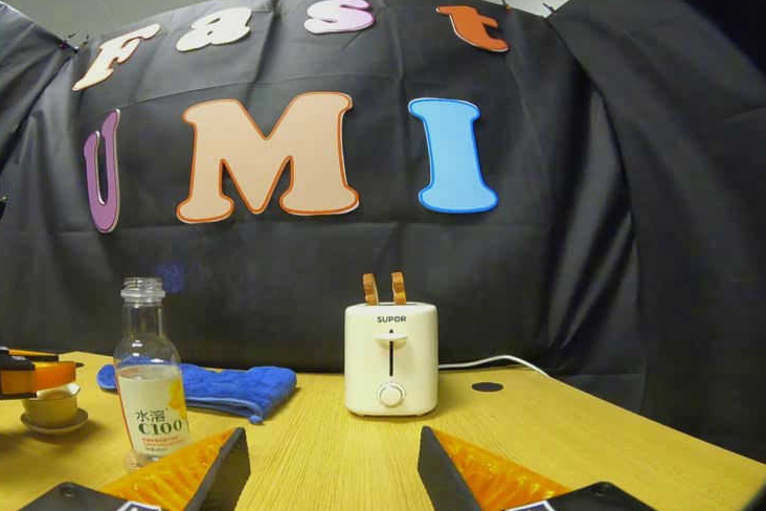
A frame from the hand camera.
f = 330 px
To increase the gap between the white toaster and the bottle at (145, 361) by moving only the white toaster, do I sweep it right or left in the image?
Right.
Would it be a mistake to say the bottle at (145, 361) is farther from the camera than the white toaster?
Yes.
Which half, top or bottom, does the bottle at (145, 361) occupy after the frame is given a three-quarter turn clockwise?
Bottom.
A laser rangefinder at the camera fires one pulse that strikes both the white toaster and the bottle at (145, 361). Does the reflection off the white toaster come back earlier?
No.
